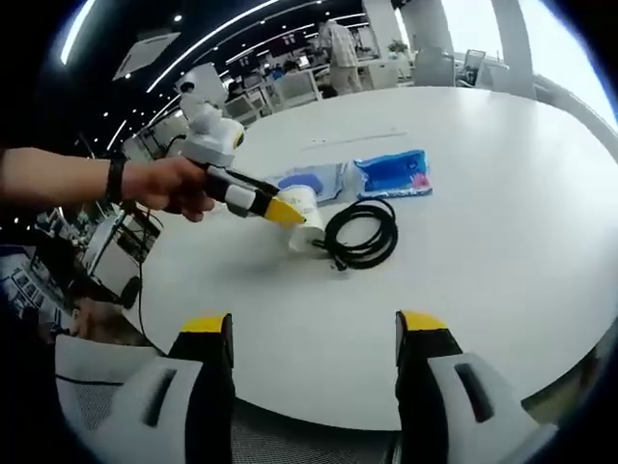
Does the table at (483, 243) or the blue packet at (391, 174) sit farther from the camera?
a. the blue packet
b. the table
a. the blue packet
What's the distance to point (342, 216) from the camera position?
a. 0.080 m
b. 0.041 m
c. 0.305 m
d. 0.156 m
c. 0.305 m
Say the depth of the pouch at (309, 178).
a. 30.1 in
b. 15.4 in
b. 15.4 in
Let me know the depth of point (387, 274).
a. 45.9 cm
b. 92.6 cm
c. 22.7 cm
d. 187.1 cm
c. 22.7 cm
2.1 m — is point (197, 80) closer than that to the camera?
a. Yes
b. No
b. No
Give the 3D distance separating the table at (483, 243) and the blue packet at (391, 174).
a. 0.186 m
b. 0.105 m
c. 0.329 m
a. 0.186 m
